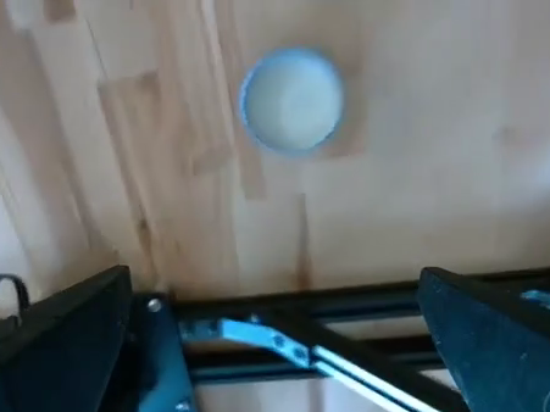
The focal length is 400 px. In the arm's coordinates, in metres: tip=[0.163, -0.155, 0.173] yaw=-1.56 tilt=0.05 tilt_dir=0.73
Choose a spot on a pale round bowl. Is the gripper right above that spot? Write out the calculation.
Pale round bowl: pixel (292, 100)
Going straight down, the gripper lands at: (262, 170)
Gap right in the picture ≈ 0.017 m
Gap up in the picture ≈ 0.049 m
Picture right, in the arm's axes = (cos(yaw), sin(yaw)) = (cos(-1.56), sin(-1.56)) = (0.011, -1.000)
Picture up, in the arm's axes = (-sin(yaw), cos(yaw)) = (1.000, 0.011)
Move = gap right × picture right + gap up × picture up = 0.017 × (0.011, -1.000) + 0.049 × (1.000, 0.011) = (0.049, -0.016) m
New position = tip + move = (0.163, -0.155) + (0.049, -0.016) = (0.212, -0.171) m
Length of the move = √(0.049² + (-0.016)²) = 0.052 m
Lined up (within 0.02 m)? 0.052 ≥ 0.02, so no
